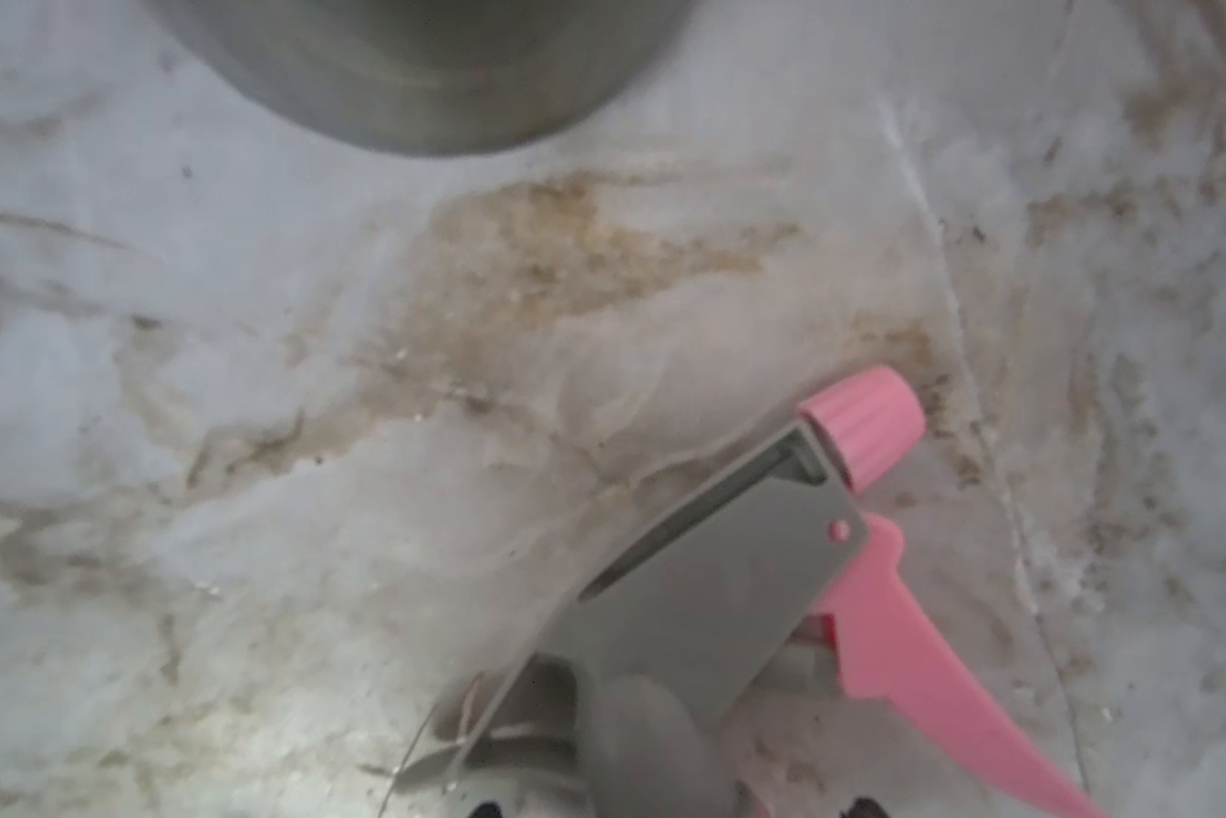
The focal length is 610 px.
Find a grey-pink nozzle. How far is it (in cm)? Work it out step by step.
Pixel: (868, 418)
Edges: (842, 380), (896, 461)
Size in pixels = √((896 − 842)² + (461 − 380)²) = 97 px
Real size ≈ 1.5 cm
Depth = focal length × real size / size in pixels = 610 × 1.5 / 97 = 9.4 cm
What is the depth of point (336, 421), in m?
0.093
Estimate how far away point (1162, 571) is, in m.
0.116
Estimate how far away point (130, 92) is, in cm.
8.4
